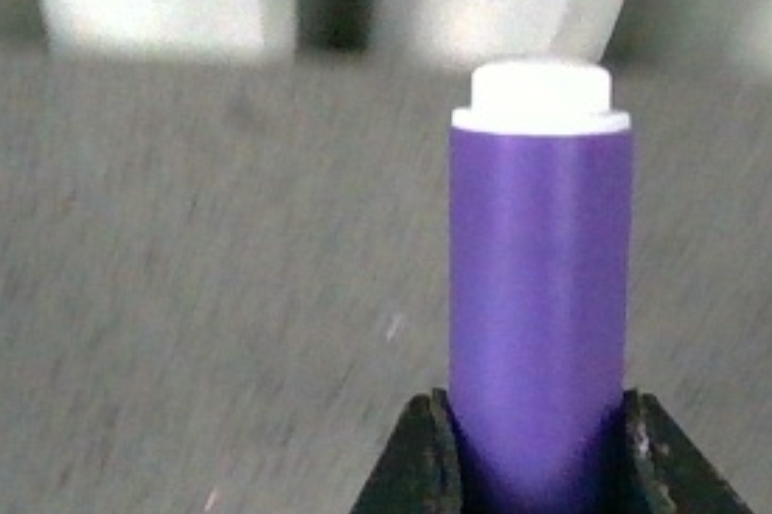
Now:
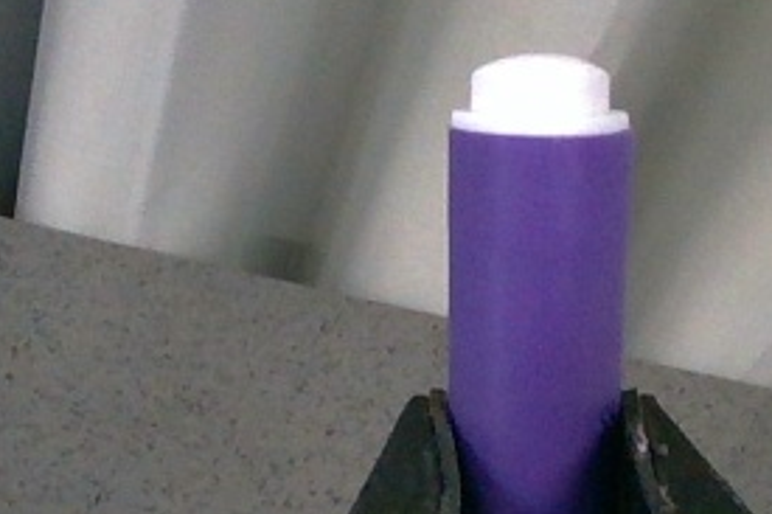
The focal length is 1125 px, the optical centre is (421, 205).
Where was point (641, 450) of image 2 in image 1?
on the gripper
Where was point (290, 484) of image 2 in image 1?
out of view
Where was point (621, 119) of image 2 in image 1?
moved
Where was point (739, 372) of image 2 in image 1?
out of view
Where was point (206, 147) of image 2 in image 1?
out of view
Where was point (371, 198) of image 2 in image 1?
out of view
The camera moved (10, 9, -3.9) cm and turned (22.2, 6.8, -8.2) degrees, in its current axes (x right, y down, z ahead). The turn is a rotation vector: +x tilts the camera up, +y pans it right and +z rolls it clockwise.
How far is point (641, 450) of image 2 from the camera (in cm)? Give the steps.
In image 1: it moves with the camera, so can't triangulate
Depth by eye ≈ 8.9 cm
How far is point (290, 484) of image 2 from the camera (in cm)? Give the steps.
In image 1: out of view, so can't triangulate
Depth by eye ≈ 34.6 cm
